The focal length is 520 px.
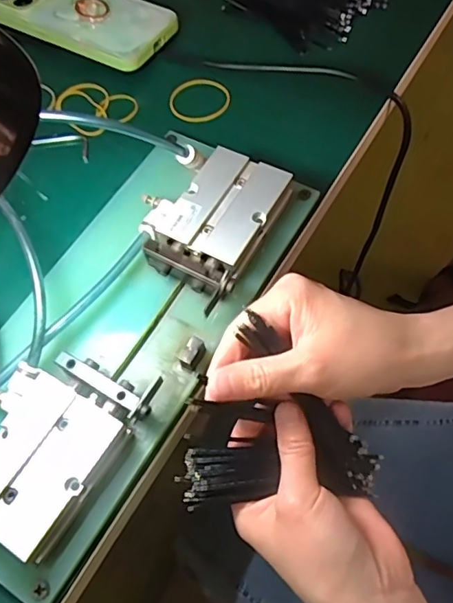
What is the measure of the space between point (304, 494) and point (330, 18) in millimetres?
360

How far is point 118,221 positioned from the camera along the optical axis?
13.43 inches

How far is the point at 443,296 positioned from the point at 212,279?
78.6 cm

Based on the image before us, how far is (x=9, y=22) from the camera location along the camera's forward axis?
426mm

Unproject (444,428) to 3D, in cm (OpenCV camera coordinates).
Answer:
(19.9, 11.7, 47.6)

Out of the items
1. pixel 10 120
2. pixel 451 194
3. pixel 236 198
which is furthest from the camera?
pixel 451 194

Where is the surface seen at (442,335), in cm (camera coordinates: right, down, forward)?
(10.9, 1.7, 26.3)

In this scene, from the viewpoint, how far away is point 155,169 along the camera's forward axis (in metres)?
0.355

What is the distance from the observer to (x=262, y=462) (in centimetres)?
28.2

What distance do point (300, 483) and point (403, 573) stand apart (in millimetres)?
66

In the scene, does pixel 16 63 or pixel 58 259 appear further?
pixel 58 259

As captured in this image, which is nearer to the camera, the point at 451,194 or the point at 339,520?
the point at 339,520

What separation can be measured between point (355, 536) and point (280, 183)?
0.199 m

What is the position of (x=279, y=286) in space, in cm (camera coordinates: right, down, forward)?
(2.8, -0.8, 27.4)

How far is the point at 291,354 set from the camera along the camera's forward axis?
256mm

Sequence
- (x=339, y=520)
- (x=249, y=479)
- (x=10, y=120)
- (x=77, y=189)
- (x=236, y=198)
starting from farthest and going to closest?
1. (x=77, y=189)
2. (x=236, y=198)
3. (x=249, y=479)
4. (x=339, y=520)
5. (x=10, y=120)

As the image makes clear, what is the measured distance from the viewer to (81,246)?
341mm

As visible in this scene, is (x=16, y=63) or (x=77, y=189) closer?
(x=16, y=63)

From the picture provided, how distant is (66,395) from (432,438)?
1.143 feet

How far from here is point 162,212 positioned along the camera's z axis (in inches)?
12.74

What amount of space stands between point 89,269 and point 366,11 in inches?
12.34

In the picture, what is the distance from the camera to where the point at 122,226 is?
13.26 inches

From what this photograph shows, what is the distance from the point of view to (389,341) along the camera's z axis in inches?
10.10
